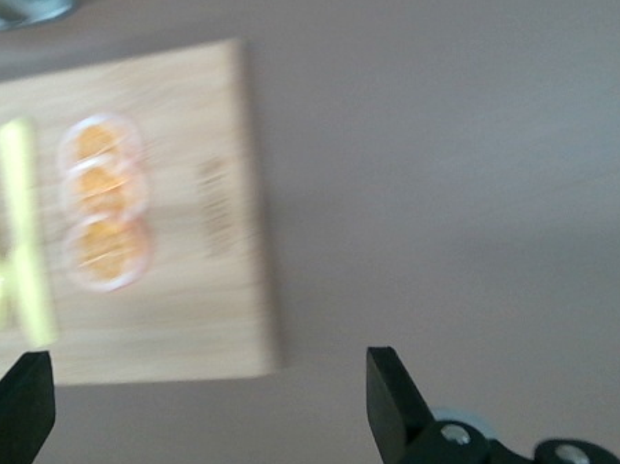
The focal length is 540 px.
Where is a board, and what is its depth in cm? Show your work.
Position in the image: (194, 320)
Endpoints: (44, 74), (75, 383)
Span in the image = √((75 − 44)² + (383 − 74)²) = 311 px
Actual span ≈ 23.7 cm
Distance = focal length × actual span / span in the image = 540 × 23.7 / 311 = 41.2 cm
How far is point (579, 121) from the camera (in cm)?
34.6
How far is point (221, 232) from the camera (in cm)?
38.1
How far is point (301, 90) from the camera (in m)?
0.39
